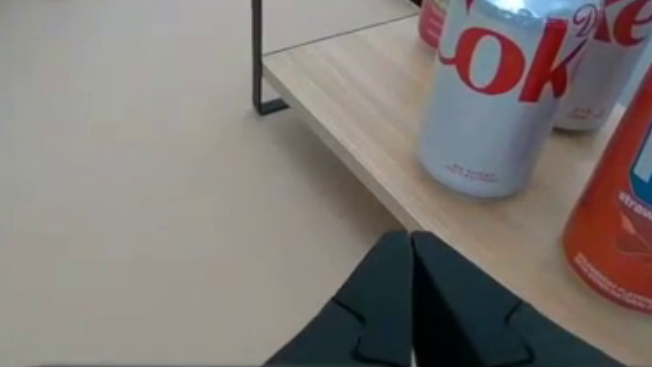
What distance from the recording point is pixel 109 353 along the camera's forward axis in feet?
0.903

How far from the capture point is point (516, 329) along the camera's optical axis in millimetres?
67

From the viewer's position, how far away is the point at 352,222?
34.2 centimetres

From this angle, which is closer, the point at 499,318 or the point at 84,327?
the point at 499,318

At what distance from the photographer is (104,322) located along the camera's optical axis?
0.938 ft

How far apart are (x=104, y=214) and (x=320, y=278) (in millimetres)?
132

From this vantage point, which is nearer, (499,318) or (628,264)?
(499,318)

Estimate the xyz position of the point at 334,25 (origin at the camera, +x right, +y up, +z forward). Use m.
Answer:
(0.009, 0.144, 0.512)

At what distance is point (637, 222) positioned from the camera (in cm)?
21.8

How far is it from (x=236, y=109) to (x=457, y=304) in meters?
0.355

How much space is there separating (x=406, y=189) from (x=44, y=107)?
263mm

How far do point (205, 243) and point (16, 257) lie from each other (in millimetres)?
97

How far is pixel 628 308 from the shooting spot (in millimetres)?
246

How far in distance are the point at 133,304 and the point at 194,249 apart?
44 mm

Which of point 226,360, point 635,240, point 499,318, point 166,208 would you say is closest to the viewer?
point 499,318

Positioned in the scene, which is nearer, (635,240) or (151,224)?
(635,240)

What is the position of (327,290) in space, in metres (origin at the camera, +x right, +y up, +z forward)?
(0.002, -0.057, 0.306)

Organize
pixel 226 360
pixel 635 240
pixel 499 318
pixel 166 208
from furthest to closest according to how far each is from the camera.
pixel 166 208 > pixel 226 360 > pixel 635 240 > pixel 499 318

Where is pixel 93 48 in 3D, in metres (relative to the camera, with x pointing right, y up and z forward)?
(-0.184, 0.108, 0.457)

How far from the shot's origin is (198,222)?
335mm

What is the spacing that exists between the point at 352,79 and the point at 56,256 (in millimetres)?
200

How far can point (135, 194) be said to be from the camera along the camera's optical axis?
348 mm

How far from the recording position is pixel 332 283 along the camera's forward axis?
0.310 metres
